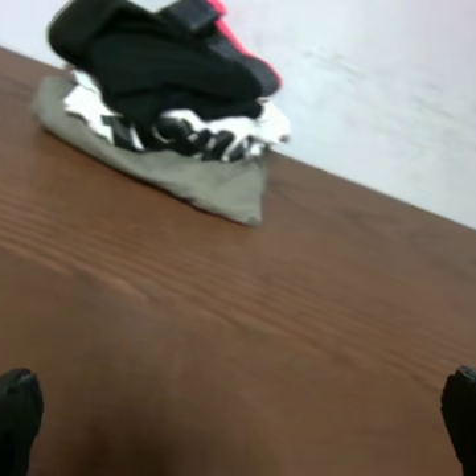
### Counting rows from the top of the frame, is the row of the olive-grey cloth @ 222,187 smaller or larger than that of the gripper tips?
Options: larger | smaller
smaller

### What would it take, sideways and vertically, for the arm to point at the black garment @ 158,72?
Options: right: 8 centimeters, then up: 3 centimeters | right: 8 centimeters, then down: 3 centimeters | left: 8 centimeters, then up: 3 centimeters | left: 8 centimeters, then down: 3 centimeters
left: 8 centimeters, then up: 3 centimeters

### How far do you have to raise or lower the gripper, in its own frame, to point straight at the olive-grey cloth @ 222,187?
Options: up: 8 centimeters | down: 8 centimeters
down: 8 centimeters

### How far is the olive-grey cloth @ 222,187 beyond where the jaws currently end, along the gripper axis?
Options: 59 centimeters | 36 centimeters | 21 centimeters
36 centimeters

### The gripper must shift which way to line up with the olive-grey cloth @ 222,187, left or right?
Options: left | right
left

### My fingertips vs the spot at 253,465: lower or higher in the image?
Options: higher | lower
higher

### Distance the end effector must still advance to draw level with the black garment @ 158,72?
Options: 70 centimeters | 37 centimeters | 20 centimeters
37 centimeters

